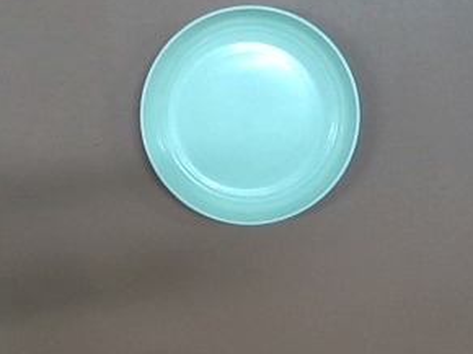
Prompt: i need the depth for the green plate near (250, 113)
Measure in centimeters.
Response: about 58 cm

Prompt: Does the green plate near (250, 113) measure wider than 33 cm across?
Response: no

